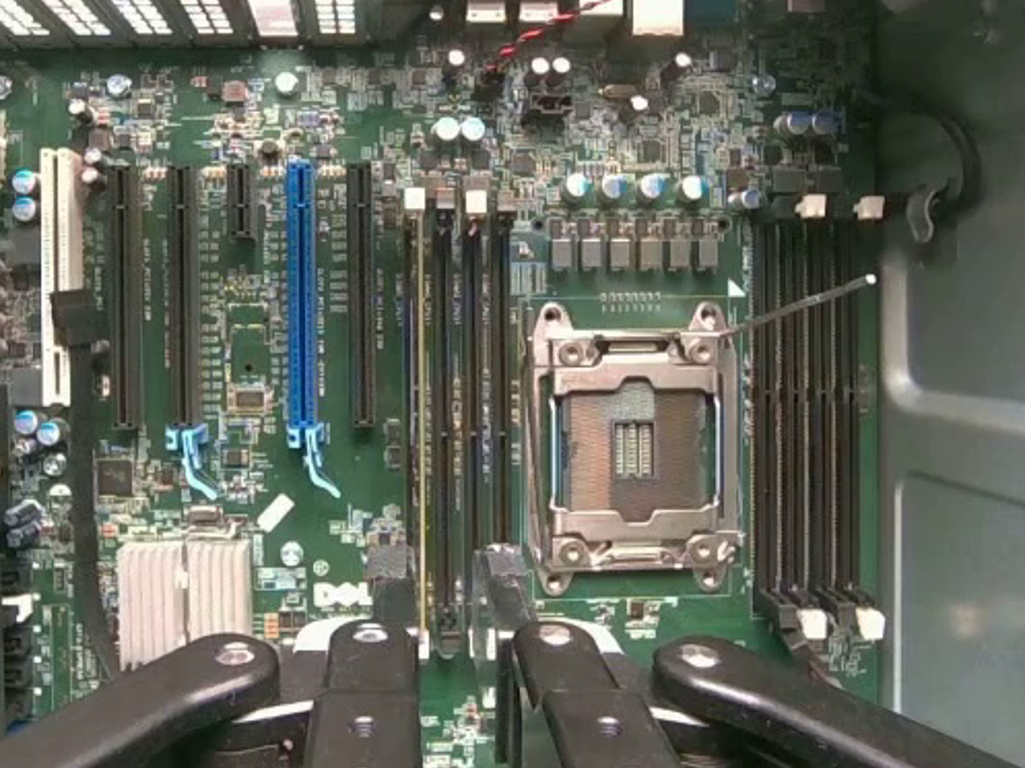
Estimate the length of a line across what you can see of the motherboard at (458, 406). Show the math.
Physical size ≈ 30.4 cm
Edge pixels: (14, 443), (875, 372)
Size in the image = √((875 − 14)² + (443 − 372)²) = 864 px
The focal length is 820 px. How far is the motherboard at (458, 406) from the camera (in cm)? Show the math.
Depth = focal length × physical size / size in the image = 820 × 30.4 / 864 = 28.9 cm
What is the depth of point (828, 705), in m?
0.090
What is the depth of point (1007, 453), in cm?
23.8
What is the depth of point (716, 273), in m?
0.290
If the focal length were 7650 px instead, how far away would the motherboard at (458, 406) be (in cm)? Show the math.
Depth = focal length × physical size / size in the image = 7650 × 30.4 / 864 = 269.2 cm
